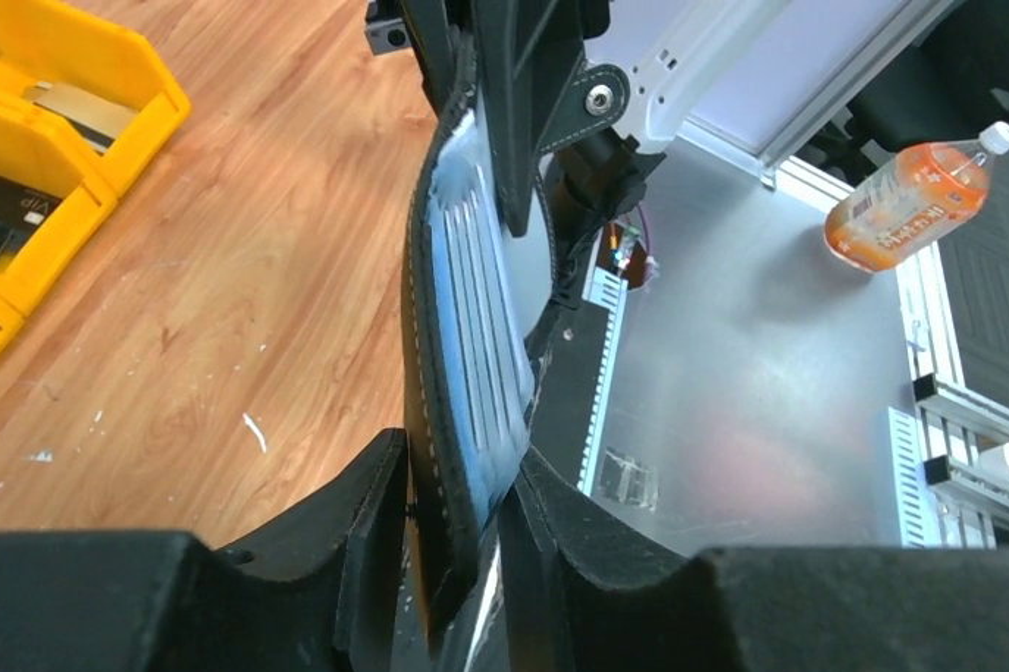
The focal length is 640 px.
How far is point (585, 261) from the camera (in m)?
0.654
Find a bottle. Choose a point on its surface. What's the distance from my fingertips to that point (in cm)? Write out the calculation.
Where the fingertips would meet: pixel (450, 437), depth ≈ 14.9 cm
Bottle: pixel (920, 197), depth ≈ 70.5 cm
Forward = object depth - fingertip depth = 70.5 - 14.9 = 55.6 cm
Right of the fingertips ≈ 52.6 cm
Down from the fingertips ≈ -20.0 cm
Distance = √(forward² + right² + down²) = √(55.6² + 52.6² + (-20.0)²) = 79.1 cm
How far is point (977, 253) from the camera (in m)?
2.692
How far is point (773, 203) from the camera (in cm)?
82.0
